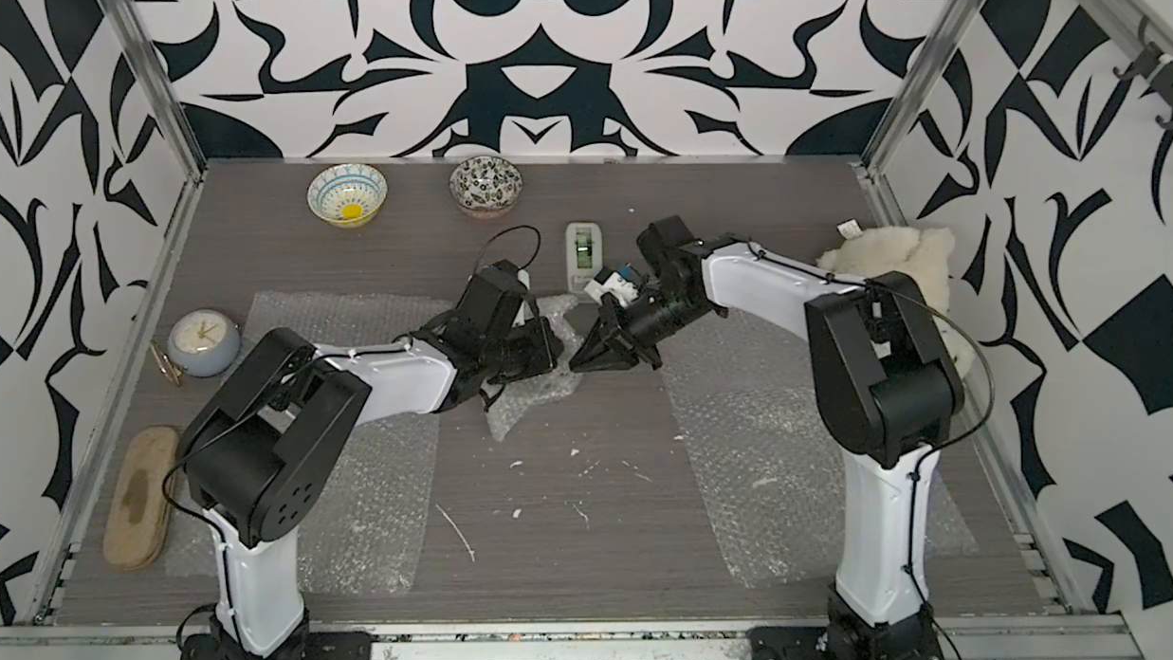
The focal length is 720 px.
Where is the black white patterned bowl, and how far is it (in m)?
(485, 187), 1.164 m
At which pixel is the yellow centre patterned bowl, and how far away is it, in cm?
(348, 196), 116.3 cm
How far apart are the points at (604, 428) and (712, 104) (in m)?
0.576
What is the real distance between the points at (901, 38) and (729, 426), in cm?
65.0
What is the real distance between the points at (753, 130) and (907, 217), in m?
0.287
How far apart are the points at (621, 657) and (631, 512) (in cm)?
15.5
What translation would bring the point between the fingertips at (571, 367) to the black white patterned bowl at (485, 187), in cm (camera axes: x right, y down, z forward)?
-11.8, -24.7, 24.2
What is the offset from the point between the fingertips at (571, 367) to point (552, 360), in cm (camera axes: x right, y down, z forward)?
-3.0, -2.3, -8.0
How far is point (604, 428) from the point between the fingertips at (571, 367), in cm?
9.2
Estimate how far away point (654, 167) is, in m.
1.245
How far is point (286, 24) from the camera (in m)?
1.065
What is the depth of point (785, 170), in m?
1.245
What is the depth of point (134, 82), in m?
1.096
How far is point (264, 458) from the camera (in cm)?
49.6
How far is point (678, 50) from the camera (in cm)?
111.2
